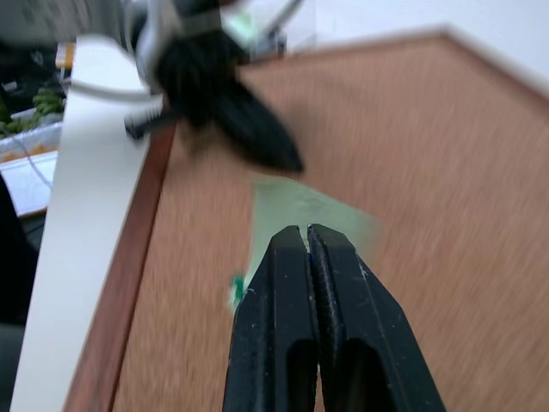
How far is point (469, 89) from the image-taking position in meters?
0.260

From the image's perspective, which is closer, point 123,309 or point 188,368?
point 188,368

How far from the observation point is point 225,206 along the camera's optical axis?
19.6cm

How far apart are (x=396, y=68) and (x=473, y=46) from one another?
0.094m

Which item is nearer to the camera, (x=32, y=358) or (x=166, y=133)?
(x=32, y=358)

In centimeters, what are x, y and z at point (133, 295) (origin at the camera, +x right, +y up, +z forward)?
(-6.6, -4.2, 15.6)

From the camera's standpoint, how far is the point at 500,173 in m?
0.190

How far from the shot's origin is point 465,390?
114 millimetres

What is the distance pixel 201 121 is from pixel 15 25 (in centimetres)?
14.5

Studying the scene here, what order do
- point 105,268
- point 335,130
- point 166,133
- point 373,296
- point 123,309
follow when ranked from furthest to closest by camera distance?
point 166,133 → point 335,130 → point 105,268 → point 123,309 → point 373,296

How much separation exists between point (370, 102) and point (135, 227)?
0.194 m

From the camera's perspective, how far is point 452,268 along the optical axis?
0.149 meters

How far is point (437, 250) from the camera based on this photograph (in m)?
0.157

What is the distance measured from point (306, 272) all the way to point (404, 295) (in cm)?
8.8

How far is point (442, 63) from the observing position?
0.978 ft

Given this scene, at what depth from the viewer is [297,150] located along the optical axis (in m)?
0.209

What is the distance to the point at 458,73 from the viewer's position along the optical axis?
11.03 inches

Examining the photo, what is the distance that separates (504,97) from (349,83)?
4.59 inches

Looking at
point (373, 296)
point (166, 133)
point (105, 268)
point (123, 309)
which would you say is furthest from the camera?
point (166, 133)

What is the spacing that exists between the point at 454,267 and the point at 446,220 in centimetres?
2.9

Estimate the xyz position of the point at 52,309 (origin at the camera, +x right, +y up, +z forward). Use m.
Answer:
(-0.112, -0.052, 0.167)

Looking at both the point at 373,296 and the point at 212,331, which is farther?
the point at 212,331

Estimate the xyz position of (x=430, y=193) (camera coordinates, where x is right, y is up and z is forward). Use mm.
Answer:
(85, 7, 185)
